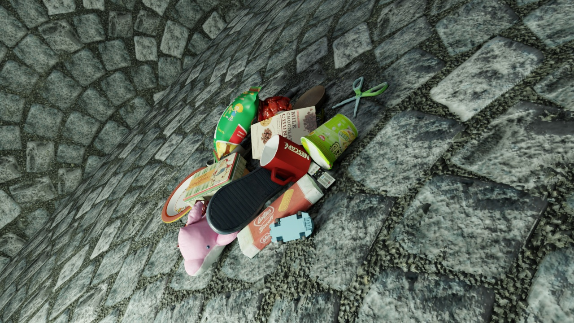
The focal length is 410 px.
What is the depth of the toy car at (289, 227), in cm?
86.6
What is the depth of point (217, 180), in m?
1.180
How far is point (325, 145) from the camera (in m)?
0.907
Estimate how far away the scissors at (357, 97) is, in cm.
108.5
